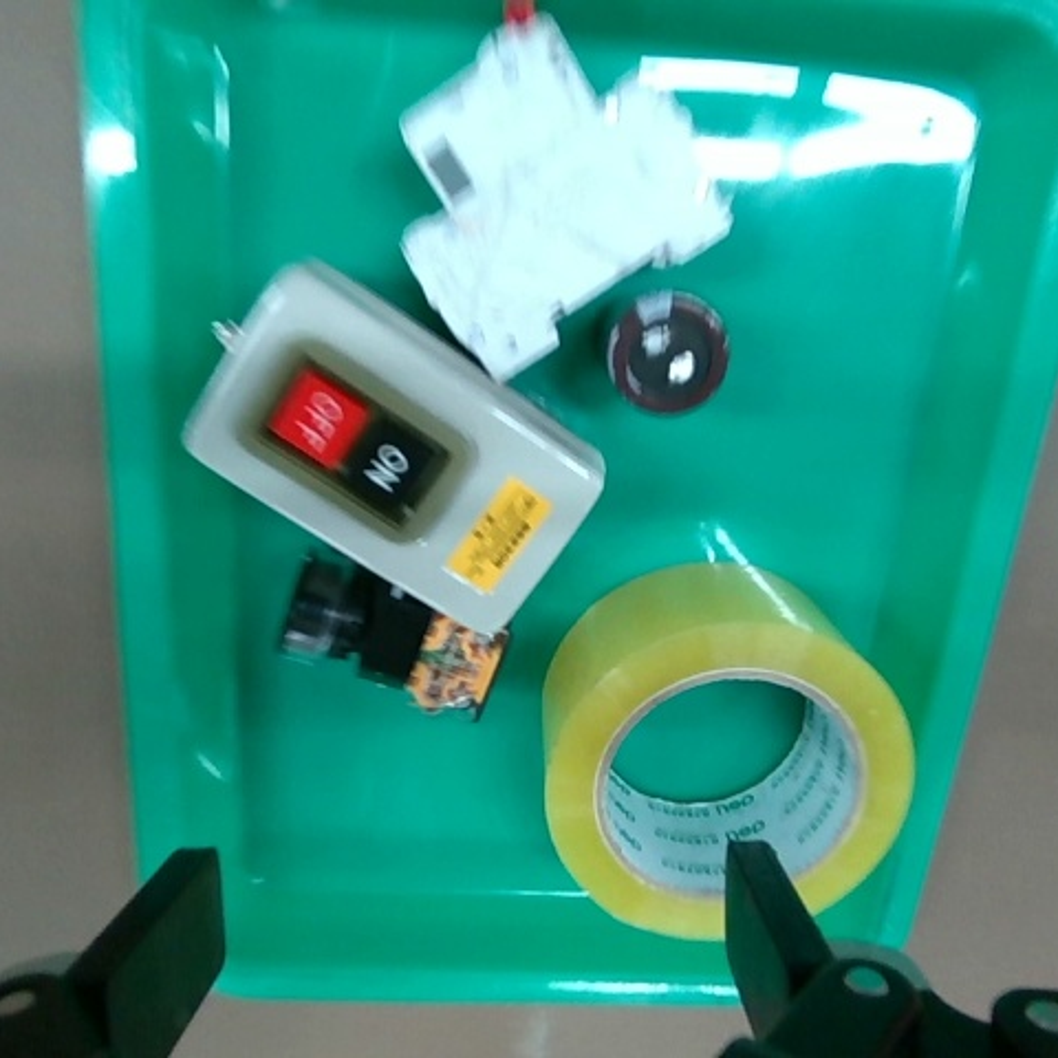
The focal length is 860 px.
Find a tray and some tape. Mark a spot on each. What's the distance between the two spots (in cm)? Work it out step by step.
Tray: pixel (913, 153), depth ≈ 24.3 cm
Tape: pixel (679, 629), depth ≈ 24.6 cm
Difference across the image ≈ 15.2 cm
Depth difference = 24.6 - 24.3 = 0.3 cm
Distance = √(difference across the image² + depth difference²) = √(15.2² + 0.3²) = 15.2 cm
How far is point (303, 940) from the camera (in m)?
0.298
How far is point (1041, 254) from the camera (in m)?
0.231
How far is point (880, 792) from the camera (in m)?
0.259
